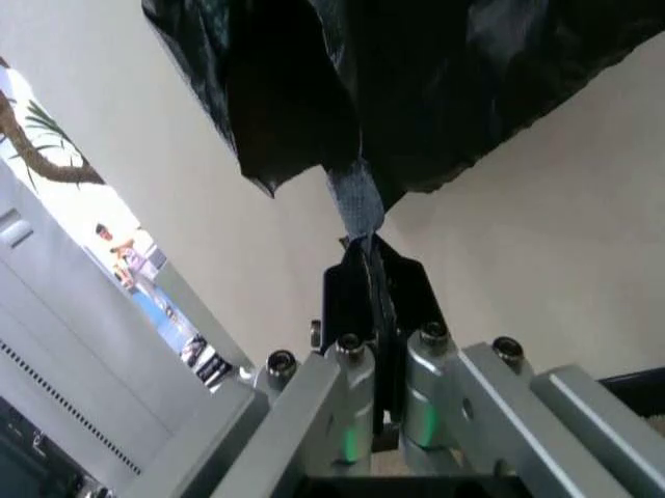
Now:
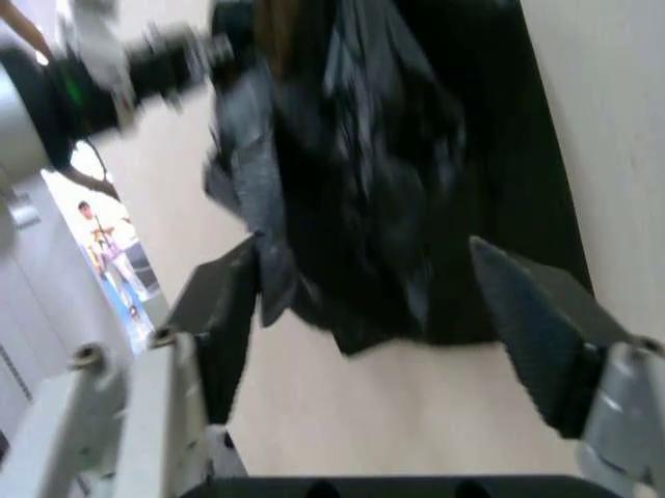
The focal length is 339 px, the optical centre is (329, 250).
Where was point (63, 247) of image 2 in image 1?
[66, 253]
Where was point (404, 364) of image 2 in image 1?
[443, 207]
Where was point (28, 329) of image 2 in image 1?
[51, 344]
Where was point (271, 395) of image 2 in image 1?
[297, 317]
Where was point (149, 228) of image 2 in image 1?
[123, 178]
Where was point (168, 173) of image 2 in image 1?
[122, 96]
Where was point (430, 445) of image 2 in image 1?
[493, 301]
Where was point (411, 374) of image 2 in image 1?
[454, 216]
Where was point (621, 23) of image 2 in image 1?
out of view
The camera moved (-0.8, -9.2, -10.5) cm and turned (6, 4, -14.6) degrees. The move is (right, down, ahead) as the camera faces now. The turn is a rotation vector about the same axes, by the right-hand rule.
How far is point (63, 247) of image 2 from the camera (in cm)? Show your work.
In image 1: (66, 253)
Lens distortion: small
Without the rotation = (66, 253) rotated by (-6, -4, 14.6) degrees = (31, 216)
Shift in x = 31 − 63 = -32 px
Pixels from centre = 31 − 329 = -298 px
Depth = (focal length × move right − pixels from centre × move ahead) / shift = (339 × (-0.8) − (-298) × (-10.5)) / (-32) = (-271.2 − 3129) / (-32) = -3400.2 / (-32) = 106.3 cm
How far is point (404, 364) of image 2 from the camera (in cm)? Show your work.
In image 1: (443, 207)
Lens distortion: small, but non-square pixels can throw off triangulation
Depth by eye ≈ 49.7 cm
